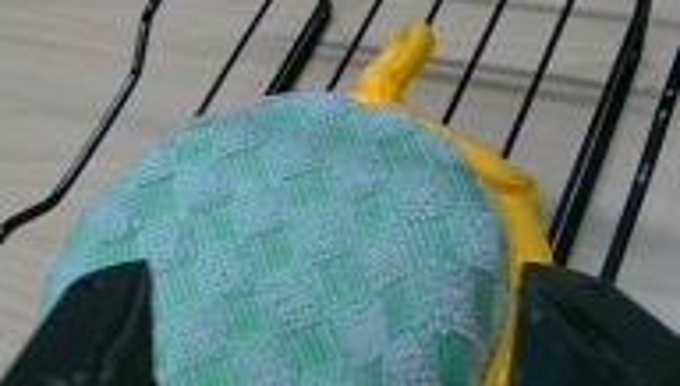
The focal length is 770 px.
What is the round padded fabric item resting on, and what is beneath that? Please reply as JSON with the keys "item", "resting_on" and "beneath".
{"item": "round padded fabric item", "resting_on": "wire rack", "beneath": "wooden surface"}
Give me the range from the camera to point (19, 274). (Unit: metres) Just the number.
0.254
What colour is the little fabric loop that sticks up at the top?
The fabric loop is yellow.
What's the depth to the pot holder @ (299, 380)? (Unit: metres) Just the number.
0.140
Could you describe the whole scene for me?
A round, padded fabric item with a checked texture and a bright trim lies on a dark wire rack. The rack stands over a pale, wood-grained surface. Two dark gripper fingers reach in from the lower left and lower right corners.
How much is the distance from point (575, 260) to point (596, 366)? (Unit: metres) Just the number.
0.139
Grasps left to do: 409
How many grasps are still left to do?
409 grasps
